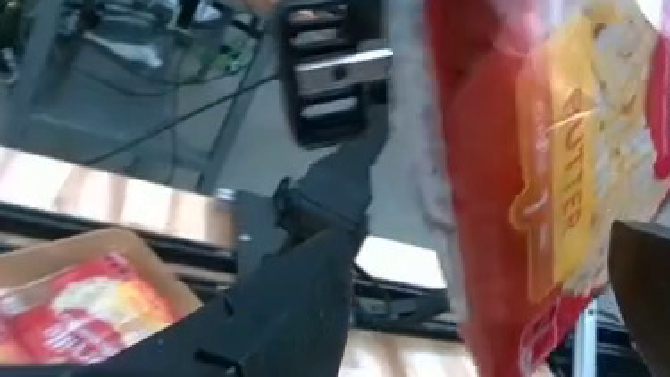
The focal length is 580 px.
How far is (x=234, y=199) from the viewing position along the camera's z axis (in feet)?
2.354

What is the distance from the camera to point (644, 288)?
8.5 centimetres

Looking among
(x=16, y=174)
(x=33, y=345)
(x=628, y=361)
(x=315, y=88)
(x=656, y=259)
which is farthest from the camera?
(x=628, y=361)

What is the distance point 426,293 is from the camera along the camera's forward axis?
0.698 metres

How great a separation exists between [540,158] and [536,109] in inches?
0.40

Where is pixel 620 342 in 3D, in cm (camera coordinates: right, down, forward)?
(41.5, 22.5, 80.2)

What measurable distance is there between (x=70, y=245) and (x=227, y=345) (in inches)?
18.60

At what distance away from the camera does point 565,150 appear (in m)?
0.107

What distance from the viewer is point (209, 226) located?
27.07 inches

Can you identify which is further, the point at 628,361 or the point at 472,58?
the point at 628,361

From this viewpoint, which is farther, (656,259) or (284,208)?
(284,208)

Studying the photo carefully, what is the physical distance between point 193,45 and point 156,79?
0.305 meters

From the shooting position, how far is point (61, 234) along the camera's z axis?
573mm

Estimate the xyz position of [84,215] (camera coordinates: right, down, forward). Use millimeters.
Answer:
(-243, 25, 618)

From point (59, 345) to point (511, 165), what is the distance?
1.278 feet

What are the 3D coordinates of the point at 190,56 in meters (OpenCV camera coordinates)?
(-0.577, -0.541, 2.440)

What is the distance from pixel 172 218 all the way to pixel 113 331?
0.246 metres

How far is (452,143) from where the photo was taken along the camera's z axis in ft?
0.321

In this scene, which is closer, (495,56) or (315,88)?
(495,56)

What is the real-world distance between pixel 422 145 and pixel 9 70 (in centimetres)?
219.9

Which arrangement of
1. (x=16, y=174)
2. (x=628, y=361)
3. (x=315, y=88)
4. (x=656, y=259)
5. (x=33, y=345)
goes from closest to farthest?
1. (x=656, y=259)
2. (x=315, y=88)
3. (x=33, y=345)
4. (x=16, y=174)
5. (x=628, y=361)

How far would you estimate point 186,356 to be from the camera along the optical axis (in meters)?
0.065

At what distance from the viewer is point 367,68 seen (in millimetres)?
253
